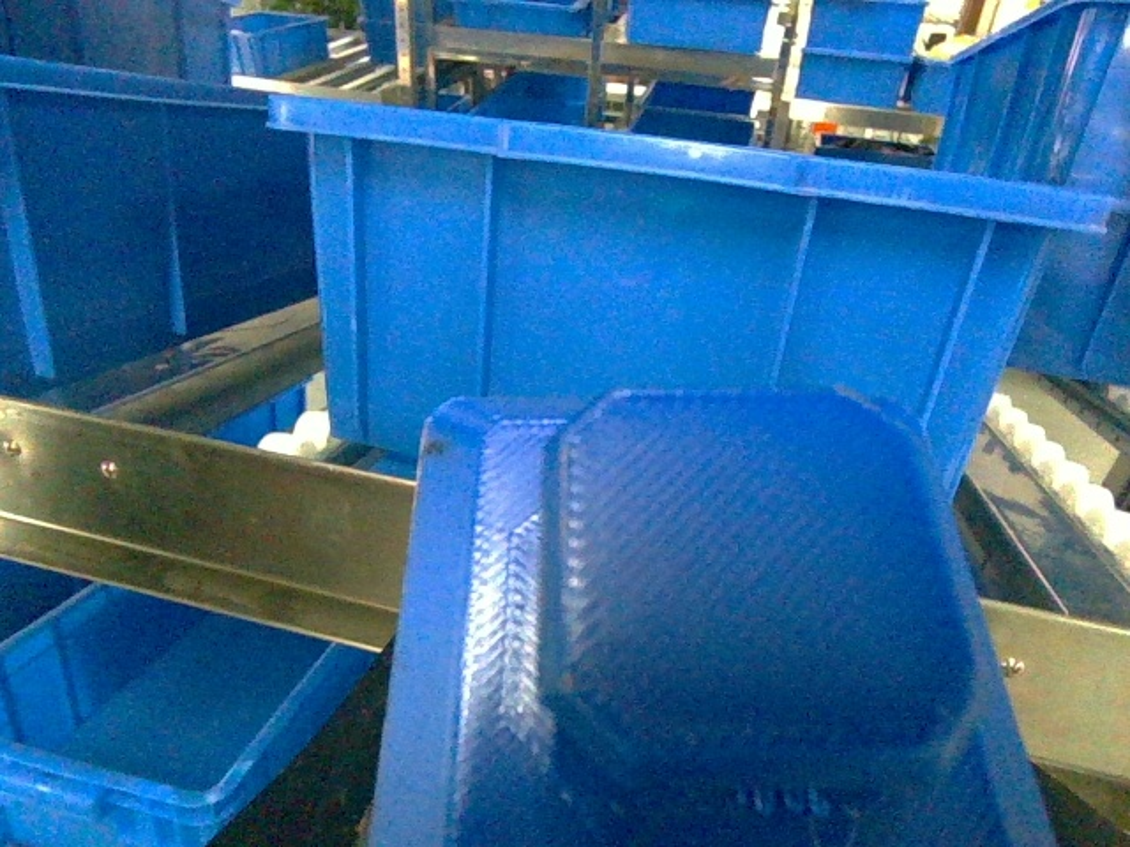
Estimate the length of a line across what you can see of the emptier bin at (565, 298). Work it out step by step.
Physical size ≈ 31.0 cm
Edge pixels: (321, 272), (1009, 347)
Size in the image = sqrt((1009 - 321)^2 + (347 - 272)^2) = 692 px
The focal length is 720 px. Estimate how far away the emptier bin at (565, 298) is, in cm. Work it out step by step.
Depth = focal length * physical size / size in the image = 720 * 31.0 / 692 = 32.3 cm
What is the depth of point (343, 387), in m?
0.366
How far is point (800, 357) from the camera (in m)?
0.312
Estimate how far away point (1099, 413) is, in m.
0.689
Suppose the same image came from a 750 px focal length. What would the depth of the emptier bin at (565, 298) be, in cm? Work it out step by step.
Depth = focal length * physical size / size in the image = 750 * 31.0 / 692 = 33.6 cm
